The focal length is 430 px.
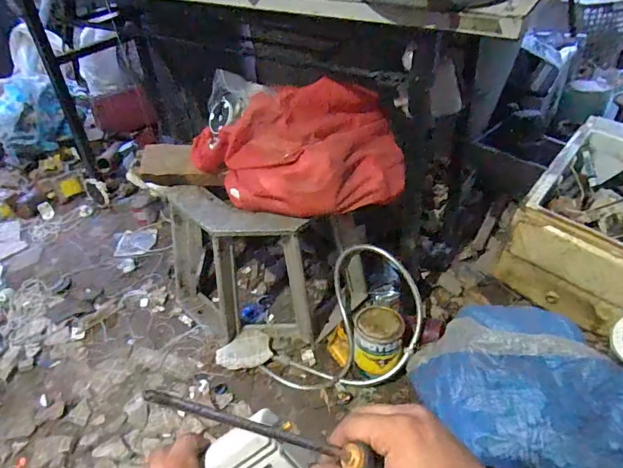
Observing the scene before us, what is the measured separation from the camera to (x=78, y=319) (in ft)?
3.702

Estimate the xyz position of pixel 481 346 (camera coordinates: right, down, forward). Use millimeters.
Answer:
(296, 195, 756)

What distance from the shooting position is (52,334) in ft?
3.605

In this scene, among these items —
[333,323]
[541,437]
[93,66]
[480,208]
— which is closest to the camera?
[541,437]

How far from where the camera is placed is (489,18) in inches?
22.92

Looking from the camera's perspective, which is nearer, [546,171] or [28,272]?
[546,171]

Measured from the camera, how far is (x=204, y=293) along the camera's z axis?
1.161m

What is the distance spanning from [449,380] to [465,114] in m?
0.750

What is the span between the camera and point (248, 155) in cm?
86.1

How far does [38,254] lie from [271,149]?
0.915m

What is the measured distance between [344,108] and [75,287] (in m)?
0.889

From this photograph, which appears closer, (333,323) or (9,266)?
(333,323)

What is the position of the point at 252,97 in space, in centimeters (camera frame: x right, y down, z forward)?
(-11.3, -26.2, 83.7)

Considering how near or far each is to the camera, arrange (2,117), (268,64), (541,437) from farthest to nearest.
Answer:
(2,117), (268,64), (541,437)

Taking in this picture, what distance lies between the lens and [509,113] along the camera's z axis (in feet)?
4.463

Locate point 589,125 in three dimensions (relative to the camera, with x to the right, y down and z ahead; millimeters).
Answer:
(723, -282, 1131)

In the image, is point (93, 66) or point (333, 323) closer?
point (333, 323)

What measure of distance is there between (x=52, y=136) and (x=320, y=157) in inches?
49.33

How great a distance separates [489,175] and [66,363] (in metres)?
1.219

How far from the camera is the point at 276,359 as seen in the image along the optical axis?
0.990 meters

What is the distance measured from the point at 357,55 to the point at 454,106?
9.47 inches

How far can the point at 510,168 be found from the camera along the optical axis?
1.263 metres

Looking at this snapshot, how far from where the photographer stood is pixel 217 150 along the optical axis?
88.9cm
